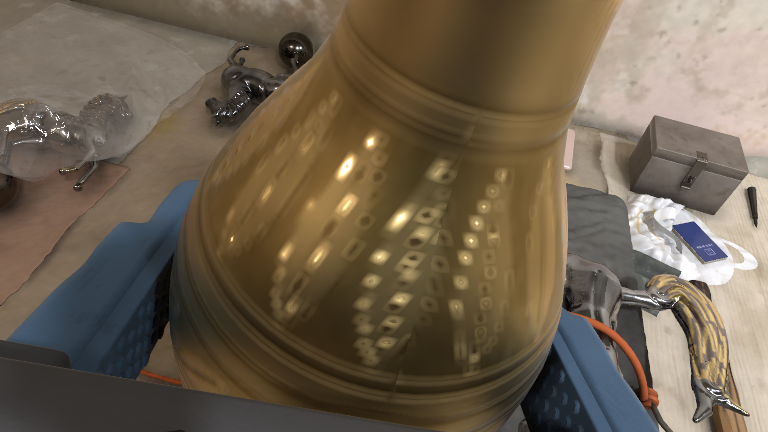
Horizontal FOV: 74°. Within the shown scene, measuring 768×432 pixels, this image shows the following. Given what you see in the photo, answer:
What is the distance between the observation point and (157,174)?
2.898 ft

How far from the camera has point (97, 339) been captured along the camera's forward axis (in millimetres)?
82

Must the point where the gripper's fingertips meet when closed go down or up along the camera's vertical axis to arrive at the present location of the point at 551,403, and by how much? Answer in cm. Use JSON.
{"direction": "down", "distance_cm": 3.1}

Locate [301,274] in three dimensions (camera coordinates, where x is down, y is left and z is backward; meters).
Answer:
(0.009, 0.012, -0.076)

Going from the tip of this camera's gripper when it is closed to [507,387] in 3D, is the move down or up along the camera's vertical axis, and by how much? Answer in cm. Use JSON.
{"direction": "down", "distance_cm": 2.1}

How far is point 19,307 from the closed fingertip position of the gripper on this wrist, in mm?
720

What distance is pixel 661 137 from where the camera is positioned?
0.939 m

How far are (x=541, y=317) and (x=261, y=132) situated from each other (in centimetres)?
5.7

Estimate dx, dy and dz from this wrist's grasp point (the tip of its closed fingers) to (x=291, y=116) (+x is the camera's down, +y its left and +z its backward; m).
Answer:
(-0.025, 0.007, 0.073)

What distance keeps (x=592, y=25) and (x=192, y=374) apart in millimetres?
89

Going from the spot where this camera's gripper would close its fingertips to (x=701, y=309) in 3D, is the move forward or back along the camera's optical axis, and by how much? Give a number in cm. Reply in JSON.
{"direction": "forward", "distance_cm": 25.4}

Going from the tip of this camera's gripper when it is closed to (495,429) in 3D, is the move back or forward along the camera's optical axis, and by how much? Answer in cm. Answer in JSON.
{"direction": "back", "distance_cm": 5.1}

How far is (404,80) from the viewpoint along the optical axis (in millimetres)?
65

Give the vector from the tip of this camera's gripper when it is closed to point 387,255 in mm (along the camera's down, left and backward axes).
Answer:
(-4, -8, 80)

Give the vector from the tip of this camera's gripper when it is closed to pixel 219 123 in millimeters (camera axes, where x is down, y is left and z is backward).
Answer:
(-183, 302, -814)

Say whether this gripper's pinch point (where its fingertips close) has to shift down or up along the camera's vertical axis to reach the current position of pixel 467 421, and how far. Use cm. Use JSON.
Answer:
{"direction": "down", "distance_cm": 2.6}

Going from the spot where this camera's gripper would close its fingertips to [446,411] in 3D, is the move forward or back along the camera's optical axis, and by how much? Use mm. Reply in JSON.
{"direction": "back", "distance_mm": 68}

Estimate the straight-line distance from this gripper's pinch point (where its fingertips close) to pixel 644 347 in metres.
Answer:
0.373

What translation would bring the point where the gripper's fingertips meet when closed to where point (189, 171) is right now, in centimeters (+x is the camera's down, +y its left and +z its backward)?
(-8.7, 33.2, -74.5)

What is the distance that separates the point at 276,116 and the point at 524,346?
0.057 metres
